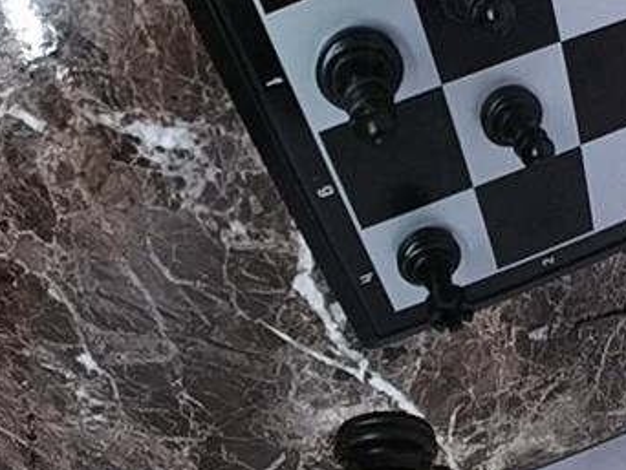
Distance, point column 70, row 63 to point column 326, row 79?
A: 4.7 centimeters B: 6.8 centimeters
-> B: 6.8 centimeters
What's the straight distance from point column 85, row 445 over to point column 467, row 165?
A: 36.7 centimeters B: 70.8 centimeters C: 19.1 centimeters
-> C: 19.1 centimeters
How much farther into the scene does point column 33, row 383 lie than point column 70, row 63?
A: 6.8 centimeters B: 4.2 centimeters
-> A: 6.8 centimeters
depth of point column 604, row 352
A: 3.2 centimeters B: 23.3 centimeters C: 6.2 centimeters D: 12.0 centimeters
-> B: 23.3 centimeters
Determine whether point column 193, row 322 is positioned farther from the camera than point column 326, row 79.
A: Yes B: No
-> A: Yes
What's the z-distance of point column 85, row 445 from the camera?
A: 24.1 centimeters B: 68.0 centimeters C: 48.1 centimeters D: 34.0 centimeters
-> A: 24.1 centimeters
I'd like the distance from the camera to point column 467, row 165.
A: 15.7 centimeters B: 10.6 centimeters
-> A: 15.7 centimeters
